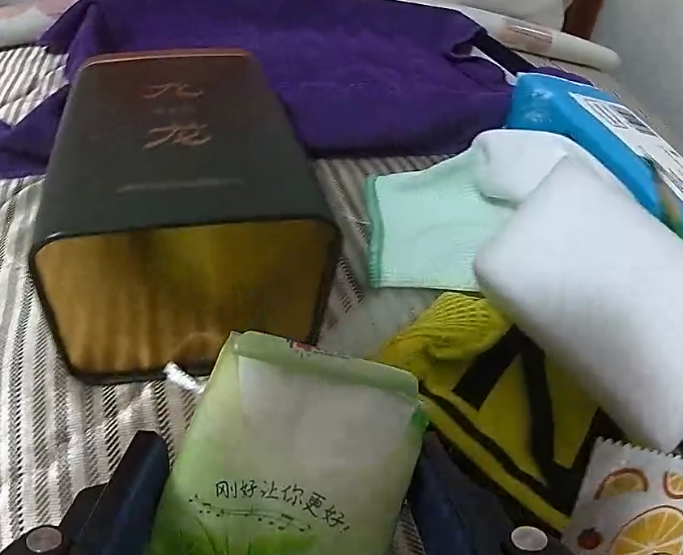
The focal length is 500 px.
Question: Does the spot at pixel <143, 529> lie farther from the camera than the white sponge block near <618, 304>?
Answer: nope

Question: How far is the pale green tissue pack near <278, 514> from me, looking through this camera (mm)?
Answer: 89mm

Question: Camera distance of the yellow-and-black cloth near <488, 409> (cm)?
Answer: 14.9cm

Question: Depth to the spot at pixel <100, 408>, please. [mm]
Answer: 136mm

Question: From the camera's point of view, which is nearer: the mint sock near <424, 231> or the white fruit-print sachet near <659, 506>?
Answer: the white fruit-print sachet

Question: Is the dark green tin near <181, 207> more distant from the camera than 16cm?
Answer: nope

